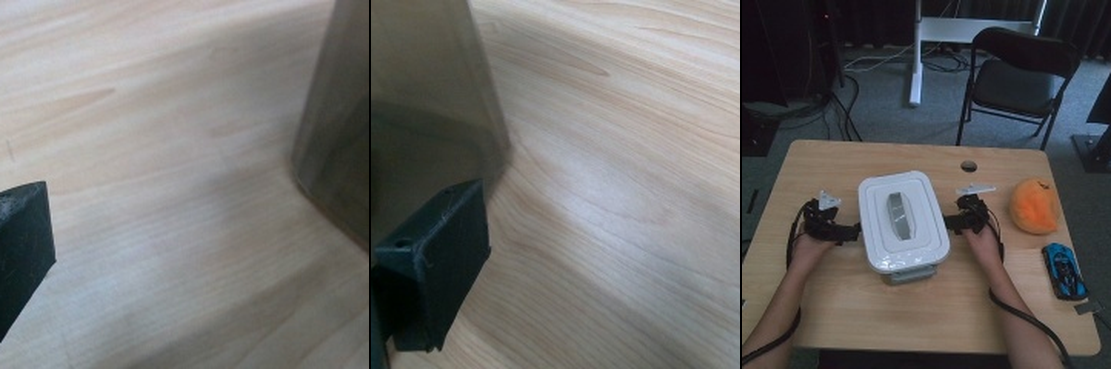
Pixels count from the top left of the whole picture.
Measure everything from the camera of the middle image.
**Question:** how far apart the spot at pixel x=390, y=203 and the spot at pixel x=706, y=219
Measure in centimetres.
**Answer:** 14.5cm.

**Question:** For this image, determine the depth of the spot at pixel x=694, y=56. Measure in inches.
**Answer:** 7.2in.

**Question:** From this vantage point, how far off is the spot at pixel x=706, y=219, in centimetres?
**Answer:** 13.1cm.

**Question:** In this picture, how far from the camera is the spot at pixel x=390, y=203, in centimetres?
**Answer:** 16.7cm.

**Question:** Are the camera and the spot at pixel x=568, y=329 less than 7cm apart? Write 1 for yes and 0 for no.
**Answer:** 0

